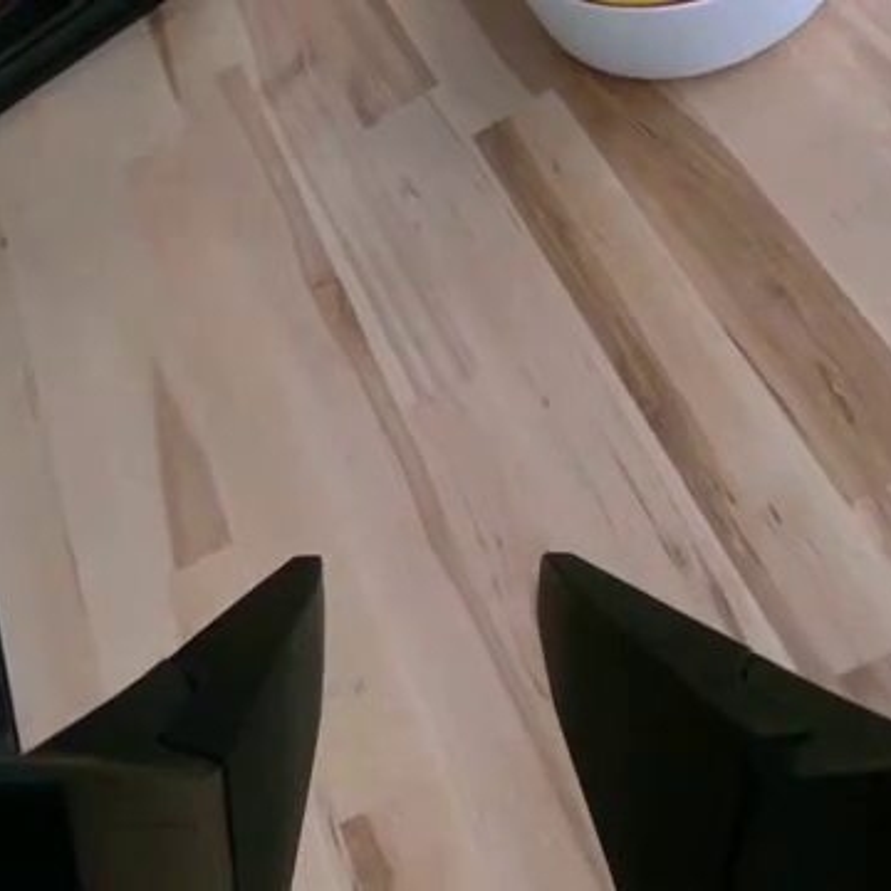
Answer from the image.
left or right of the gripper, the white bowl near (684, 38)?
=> Right.
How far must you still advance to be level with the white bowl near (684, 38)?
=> 268 mm.
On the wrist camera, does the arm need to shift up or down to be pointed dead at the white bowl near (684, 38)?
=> Up.
